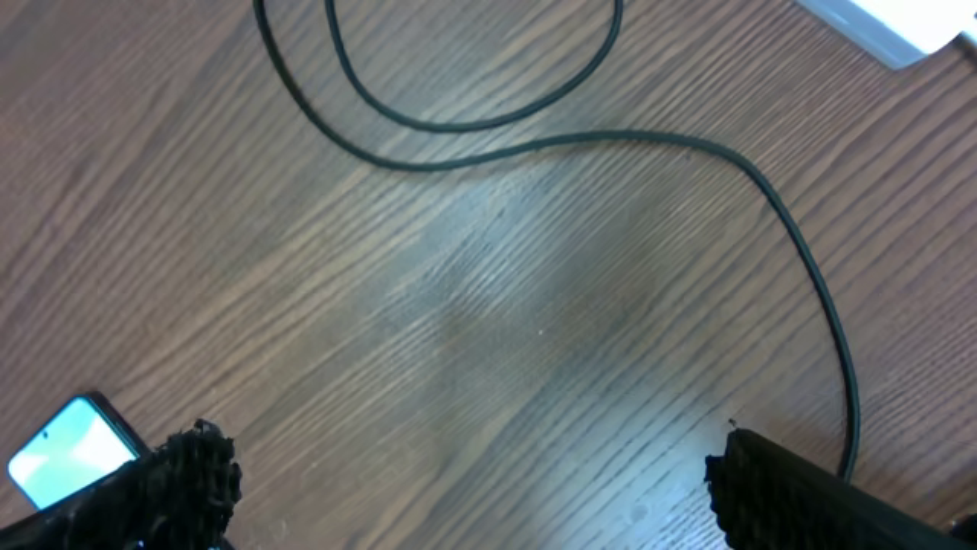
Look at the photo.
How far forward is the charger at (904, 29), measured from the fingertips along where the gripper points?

200 mm

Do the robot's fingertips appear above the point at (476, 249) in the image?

no

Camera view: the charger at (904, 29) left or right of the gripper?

right

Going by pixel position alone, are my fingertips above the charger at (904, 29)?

no

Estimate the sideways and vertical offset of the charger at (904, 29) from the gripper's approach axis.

right 206 mm; up 80 mm

